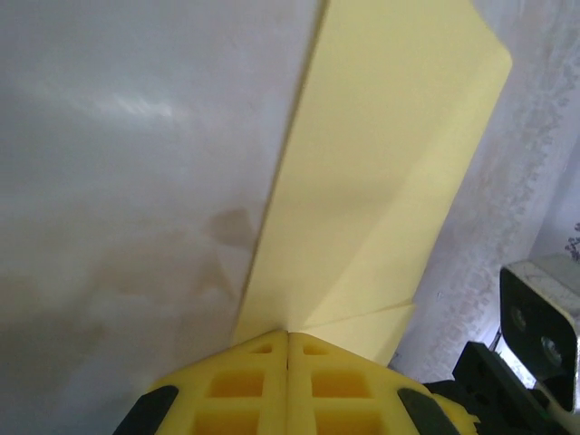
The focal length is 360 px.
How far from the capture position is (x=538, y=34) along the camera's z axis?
6.97 inches

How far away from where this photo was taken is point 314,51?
0.225ft

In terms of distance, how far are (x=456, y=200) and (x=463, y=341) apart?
0.224m

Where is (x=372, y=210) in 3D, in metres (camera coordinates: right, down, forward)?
(0.028, -0.003, 0.111)

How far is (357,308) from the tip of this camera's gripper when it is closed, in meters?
0.042

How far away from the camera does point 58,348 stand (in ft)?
0.169

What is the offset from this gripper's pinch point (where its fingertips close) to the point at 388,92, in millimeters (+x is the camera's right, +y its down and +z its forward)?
(27, -68, 1)

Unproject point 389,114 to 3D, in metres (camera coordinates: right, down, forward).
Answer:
(0.029, -0.029, 0.098)

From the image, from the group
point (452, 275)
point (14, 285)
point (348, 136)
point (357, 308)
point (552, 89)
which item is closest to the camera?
point (14, 285)

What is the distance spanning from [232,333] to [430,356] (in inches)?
8.37

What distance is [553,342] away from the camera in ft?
0.405

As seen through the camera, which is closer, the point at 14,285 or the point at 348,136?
the point at 14,285

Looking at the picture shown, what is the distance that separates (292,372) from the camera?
70 mm

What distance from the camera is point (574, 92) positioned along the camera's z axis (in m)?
0.322

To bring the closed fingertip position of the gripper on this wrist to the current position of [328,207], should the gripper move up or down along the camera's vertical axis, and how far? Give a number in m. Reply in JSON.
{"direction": "up", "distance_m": 0.037}

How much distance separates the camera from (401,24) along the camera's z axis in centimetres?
8.8

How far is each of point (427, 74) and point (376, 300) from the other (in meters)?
0.082

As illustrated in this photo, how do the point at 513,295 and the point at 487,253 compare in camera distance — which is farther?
the point at 487,253

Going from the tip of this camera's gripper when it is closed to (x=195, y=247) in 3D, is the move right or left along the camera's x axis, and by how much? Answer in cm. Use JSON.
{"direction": "left", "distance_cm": 1.7}

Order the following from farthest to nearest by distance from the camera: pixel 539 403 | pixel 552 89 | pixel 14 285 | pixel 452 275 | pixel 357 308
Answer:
1. pixel 552 89
2. pixel 452 275
3. pixel 539 403
4. pixel 357 308
5. pixel 14 285

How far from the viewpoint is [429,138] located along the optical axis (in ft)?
0.406

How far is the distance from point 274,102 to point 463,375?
0.590ft

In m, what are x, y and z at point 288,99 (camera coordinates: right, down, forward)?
(0.001, -0.023, 0.068)

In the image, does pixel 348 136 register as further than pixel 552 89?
No

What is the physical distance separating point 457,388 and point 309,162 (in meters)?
0.139

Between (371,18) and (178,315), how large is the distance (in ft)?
0.244

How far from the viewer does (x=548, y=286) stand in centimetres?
12.5
